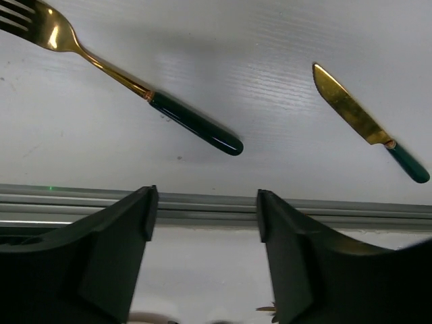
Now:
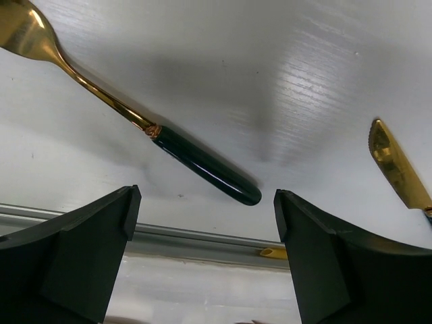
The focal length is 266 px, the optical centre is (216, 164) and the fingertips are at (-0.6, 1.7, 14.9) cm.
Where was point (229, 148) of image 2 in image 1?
[209, 106]
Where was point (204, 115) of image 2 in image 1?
[184, 79]
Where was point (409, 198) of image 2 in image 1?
[367, 134]
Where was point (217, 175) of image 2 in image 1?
[204, 129]
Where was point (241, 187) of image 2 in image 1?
[226, 141]
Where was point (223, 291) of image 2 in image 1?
[233, 261]
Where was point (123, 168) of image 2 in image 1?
[131, 136]
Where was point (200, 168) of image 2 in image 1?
[189, 124]
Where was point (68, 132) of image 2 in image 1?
[88, 108]
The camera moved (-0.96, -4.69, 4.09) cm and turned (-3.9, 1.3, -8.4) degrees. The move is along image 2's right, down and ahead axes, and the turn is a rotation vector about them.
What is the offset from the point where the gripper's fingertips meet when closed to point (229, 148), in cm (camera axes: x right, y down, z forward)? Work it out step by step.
In image 1: (209, 106)
Lens distortion: small
With the camera's turn undone = (209, 106) rotated by (3.9, -1.3, 8.4) degrees = (213, 86)
Disparity in y = 86 − 148 = -62 px
Pixels from centre = 86 − 164 = -78 px
Depth = (focal length × move down − pixels from centre × move ahead) / disparity = (266 × (-4.69) − (-78) × 4.09) / (-62) = (-1247.54 − (-319.02)) / (-62) = -928.52 / (-62) = 15.0 cm
Right of the camera = (x − centre x) × depth / focal length = (229 − 216) × 15.0 / 266 = 0.7 cm
Down from the camera = (y − centre y) × depth / focal length = (148 − 164) × 15.0 / 266 = -0.9 cm
From the fingertips = (right, down, depth) − fingertips = (0.7, -0.9, 15.0) − (-0.6, 1.7, 14.9) = (1.3, -2.6, 0.1) cm
Between the fingers? no
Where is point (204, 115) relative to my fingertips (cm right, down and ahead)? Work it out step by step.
In image 1: (184, 79)
Lens distortion: small
With the camera's turn undone = (184, 79) rotated by (3.9, -1.3, 8.4) degrees = (191, 54)
Disparity in y = 54 − 115 = -61 px
Pixels from centre = 54 − 164 = -110 px
Depth = (focal length × move down − pixels from centre × move ahead) / disparity = (266 × (-4.69) − (-110) × 4.09) / (-61) = (-1247.54 − (-449.9)) / (-61) = -797.64 / (-61) = 13.1 cm
Right of the camera = (x − centre x) × depth / focal length = (204 − 216) × 13.1 / 266 = -0.6 cm
Down from the camera = (y − centre y) × depth / focal length = (115 − 164) × 13.1 / 266 = -2.4 cm
From the fingertips = (right, down, depth) − fingertips = (-0.6, -2.4, 13.1) − (-0.6, 1.7, 14.9) = (0.0, -4.1, -1.8) cm
Between the fingers? no
